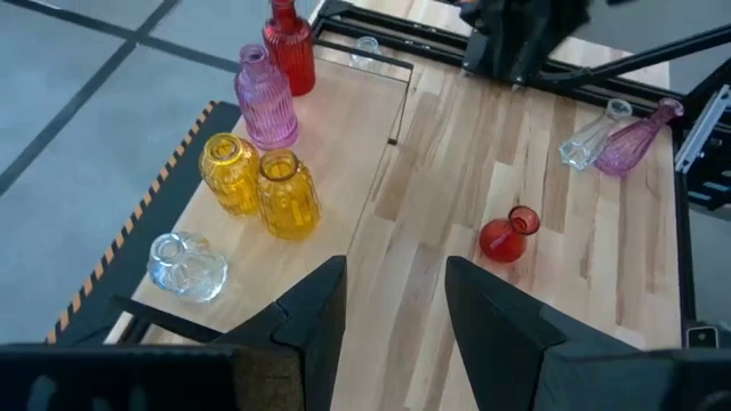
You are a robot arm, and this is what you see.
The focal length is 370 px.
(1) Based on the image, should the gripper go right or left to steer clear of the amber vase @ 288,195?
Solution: right
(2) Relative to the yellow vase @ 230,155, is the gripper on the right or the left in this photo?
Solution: right
